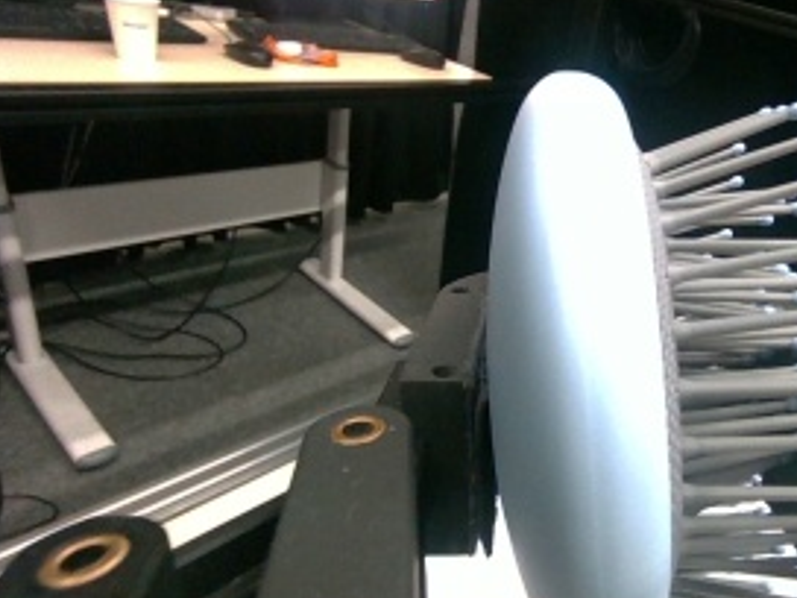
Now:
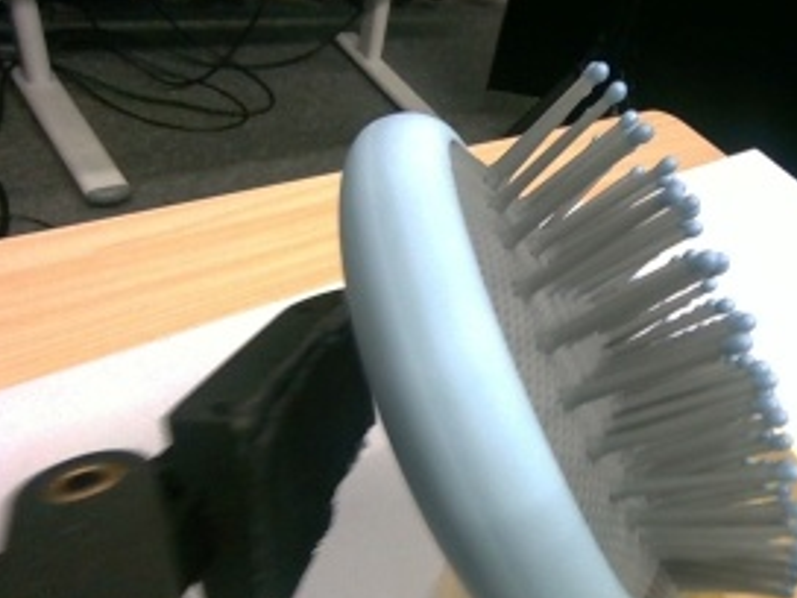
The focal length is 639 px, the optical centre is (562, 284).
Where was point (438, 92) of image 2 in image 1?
[396, 298]
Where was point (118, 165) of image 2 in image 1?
[104, 426]
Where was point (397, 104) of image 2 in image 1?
[359, 317]
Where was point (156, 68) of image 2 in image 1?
[137, 326]
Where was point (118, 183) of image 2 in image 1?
[105, 444]
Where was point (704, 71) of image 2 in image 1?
hidden
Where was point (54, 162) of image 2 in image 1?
[44, 435]
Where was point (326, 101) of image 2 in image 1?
[295, 326]
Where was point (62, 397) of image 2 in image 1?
out of view
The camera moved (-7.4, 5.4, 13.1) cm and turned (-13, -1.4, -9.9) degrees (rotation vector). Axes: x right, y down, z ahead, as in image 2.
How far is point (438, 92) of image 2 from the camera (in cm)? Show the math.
Match in image 1: (396, 298)
Lens distortion: small
Corrected for the turn = (396, 298) rotated by (13, 1.4, 9.9) degrees = (421, 124)
Shift in y = 124 - 92 = 32 px
Pixels from centre = 124 - 284 = -160 px
Depth = (focal length * move down - pixels from centre * move ahead) / shift = (639 * 5.4 - (-160) * 13.1) / 32 = (3450.6 - (-2096)) / 32 = 5546.6 / 32 = 173.3 cm
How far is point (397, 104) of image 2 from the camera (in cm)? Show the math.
Match in image 1: (359, 317)
Lens distortion: small
Corrected for the turn = (359, 317) rotated by (13, 1.4, 9.9) degrees = (382, 137)
Shift in y = 137 - 104 = 33 px
Pixels from centre = 137 - 284 = -147 px
Depth = (focal length * move down - pixels from centre * move ahead) / shift = (639 * 5.4 - (-147) * 13.1) / 33 = (3450.6 - (-1925.7)) / 33 = 5376.3 / 33 = 162.9 cm
